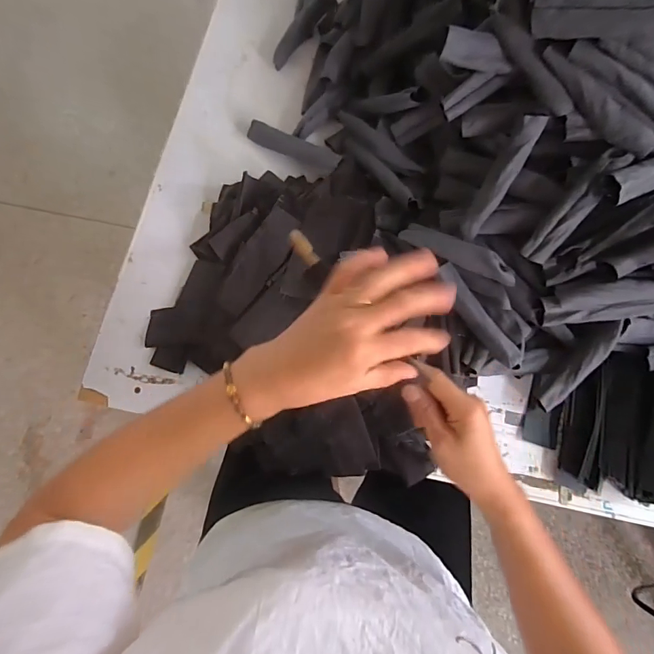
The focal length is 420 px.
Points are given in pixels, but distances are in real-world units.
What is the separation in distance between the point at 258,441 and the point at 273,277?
205 millimetres

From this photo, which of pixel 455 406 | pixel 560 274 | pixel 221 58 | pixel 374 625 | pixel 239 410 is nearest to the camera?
pixel 374 625

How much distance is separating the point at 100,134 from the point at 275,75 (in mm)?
1242

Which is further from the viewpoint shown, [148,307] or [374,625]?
[148,307]

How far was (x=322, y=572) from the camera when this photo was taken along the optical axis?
0.299m

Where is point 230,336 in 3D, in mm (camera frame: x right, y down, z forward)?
(-120, 12, 524)

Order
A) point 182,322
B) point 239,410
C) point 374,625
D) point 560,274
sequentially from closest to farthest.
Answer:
point 374,625
point 239,410
point 560,274
point 182,322

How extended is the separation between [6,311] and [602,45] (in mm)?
1638

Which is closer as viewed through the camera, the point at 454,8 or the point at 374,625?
the point at 374,625

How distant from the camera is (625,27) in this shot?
0.393m

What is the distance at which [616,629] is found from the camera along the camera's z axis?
1.224 m

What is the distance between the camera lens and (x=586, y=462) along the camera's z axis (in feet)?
1.675

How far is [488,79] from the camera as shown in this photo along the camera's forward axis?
489mm

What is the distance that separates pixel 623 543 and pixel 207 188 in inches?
58.27

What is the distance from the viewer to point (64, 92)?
1650mm

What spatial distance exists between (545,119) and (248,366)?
41.5cm

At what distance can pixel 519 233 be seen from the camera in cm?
52.4

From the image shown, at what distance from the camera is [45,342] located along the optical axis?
1331 mm

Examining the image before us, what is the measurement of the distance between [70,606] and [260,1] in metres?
0.899

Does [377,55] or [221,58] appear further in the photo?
[221,58]

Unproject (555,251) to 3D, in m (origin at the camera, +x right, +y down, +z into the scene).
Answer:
(0.270, -0.089, 0.495)

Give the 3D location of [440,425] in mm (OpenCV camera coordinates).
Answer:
(105, 90, 388)

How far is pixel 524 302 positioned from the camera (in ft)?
1.728
